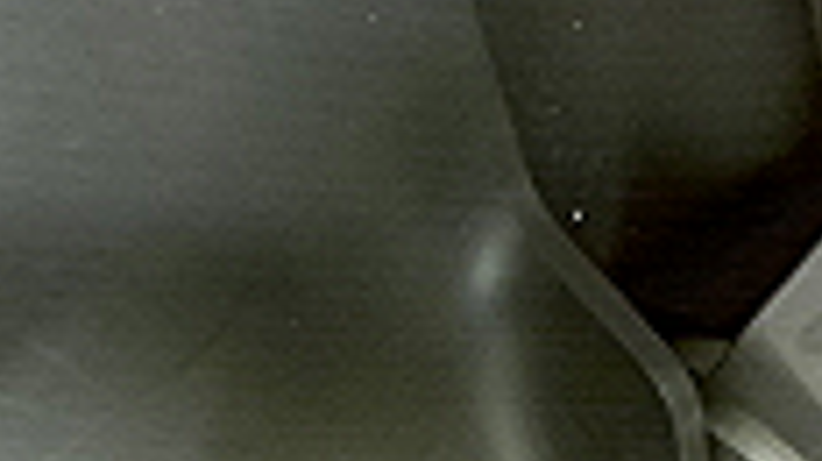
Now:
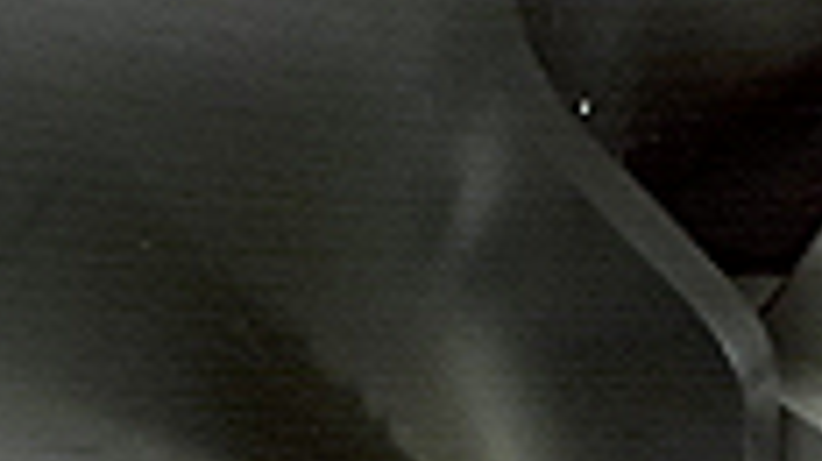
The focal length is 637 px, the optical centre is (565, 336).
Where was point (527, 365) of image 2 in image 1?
[531, 400]
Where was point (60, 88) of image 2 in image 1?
[256, 232]
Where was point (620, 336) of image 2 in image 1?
[593, 380]
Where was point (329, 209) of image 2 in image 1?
[400, 295]
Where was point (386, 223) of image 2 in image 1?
[436, 303]
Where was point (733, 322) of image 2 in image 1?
[668, 373]
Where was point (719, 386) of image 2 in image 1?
[659, 415]
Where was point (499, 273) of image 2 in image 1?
[511, 335]
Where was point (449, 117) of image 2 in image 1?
[479, 233]
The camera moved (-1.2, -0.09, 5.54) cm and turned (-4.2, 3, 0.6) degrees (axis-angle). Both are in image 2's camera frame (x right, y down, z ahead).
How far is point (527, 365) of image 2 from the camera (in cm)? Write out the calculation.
Same point in image 1: (531, 400)
Lens distortion: small
Without the rotation = (531, 400) rotated by (4.2, -3, -0.6) degrees = (498, 354)
Shift in x = 498 - 527 = -29 px
Pixels from centre = 498 - 565 = -67 px
Depth = (focal length * move right - pixels from centre * move ahead) / shift = (637 * (-1.2) - (-67) * 5.54) / (-29) = (-764.4 - (-371.18)) / (-29) = -393.22 / (-29) = 13.6 cm
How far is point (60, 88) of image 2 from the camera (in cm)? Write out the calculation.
Same point in image 1: (256, 232)
Lens distortion: small
Without the rotation = (256, 232) rotated by (4.2, -3, -0.6) degrees = (207, 183)
Shift in x = 207 - 60 = 147 px
Pixels from centre = 207 - 565 = -358 px
Depth = (focal length * move right - pixels from centre * move ahead) / shift = (637 * (-1.2) - (-358) * 5.54) / 147 = (-764.4 - (-1983.32)) / 147 = 1218.92 / 147 = 8.3 cm
